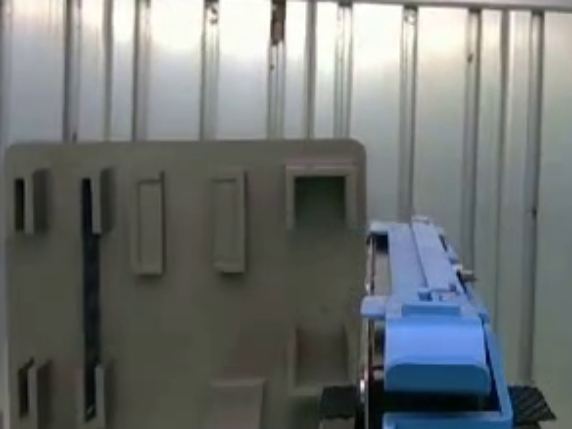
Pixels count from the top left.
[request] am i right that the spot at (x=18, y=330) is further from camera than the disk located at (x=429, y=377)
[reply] yes
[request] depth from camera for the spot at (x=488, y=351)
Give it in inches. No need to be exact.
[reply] Estimated at 5 inches.
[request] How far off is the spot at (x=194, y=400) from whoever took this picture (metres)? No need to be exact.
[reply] 0.48 metres or so.
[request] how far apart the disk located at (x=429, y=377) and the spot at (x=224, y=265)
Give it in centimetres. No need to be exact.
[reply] About 34 centimetres, straight-line.
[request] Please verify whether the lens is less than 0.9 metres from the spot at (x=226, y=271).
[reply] yes
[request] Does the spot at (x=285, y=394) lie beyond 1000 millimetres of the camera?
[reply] no
